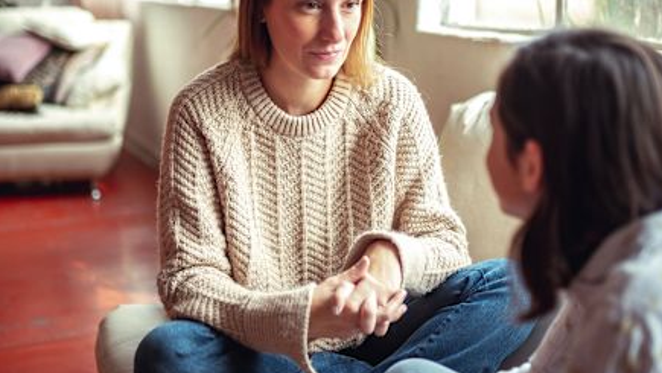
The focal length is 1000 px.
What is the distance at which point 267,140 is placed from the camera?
1.81 m

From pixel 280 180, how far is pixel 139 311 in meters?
0.50

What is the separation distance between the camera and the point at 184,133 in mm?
1761

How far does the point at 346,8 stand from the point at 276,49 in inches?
6.0

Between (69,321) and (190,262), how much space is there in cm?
152

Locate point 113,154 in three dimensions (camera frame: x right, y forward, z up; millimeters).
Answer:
(-1069, 4888, 157)

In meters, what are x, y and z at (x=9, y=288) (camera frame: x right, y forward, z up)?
(-1.09, 3.39, -0.35)

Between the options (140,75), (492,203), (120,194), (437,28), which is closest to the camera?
(492,203)

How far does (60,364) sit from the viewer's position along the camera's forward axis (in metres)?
2.75

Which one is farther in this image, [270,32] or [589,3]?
[589,3]

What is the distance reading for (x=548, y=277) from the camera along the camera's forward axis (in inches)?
39.3

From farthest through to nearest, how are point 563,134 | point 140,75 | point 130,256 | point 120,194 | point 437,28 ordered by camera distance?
point 140,75
point 120,194
point 130,256
point 437,28
point 563,134

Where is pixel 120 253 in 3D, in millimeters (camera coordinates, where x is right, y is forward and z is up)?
(-800, 3801, -255)

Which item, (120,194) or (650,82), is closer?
(650,82)

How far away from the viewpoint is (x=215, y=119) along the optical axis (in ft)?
5.82

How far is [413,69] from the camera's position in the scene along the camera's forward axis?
2885 mm

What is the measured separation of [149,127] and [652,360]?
5.12 metres

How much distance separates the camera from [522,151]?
1.00 m

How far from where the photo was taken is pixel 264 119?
1.81 m

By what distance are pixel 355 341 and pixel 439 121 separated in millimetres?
1145

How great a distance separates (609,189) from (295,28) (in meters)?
0.89

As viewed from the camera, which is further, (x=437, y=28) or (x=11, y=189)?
(x=11, y=189)

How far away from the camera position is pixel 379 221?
1.83m
